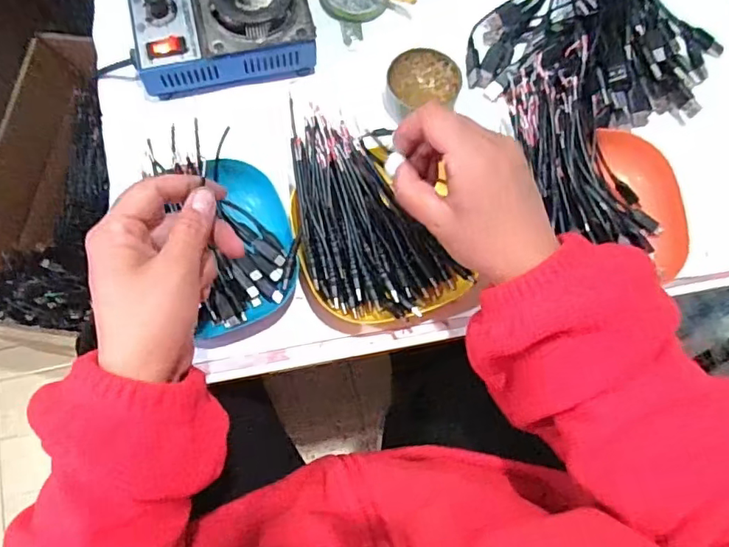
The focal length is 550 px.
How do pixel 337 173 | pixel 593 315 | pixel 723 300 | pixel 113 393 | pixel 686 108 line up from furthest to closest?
1. pixel 723 300
2. pixel 686 108
3. pixel 337 173
4. pixel 593 315
5. pixel 113 393

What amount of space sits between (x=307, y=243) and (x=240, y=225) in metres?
0.067

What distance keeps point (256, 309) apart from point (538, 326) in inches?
8.21

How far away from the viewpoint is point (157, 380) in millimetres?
282

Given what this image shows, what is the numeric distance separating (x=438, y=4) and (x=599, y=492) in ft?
1.435

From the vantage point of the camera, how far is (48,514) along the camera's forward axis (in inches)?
10.84

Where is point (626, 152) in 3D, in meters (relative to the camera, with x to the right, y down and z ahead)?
(0.214, -0.099, 0.473)

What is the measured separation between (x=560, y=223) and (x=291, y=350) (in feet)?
0.757

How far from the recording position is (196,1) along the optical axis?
0.470 metres

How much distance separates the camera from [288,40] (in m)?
0.470

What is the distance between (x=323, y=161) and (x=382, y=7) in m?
0.193

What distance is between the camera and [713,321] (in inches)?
30.86

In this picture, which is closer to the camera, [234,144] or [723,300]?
[234,144]

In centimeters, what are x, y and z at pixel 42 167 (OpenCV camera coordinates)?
(-50.3, -16.4, 83.8)

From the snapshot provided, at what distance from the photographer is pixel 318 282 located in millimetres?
413

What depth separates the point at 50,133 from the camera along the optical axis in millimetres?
843

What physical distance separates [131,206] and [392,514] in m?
0.234

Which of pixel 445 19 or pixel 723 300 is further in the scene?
pixel 723 300

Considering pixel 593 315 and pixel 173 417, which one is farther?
pixel 593 315

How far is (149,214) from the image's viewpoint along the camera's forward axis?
0.315 metres

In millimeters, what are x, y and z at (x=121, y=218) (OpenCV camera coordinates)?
(-134, -30, 297)

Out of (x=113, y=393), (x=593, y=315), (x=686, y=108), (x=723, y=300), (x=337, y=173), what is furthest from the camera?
(x=723, y=300)

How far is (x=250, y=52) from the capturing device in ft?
1.534
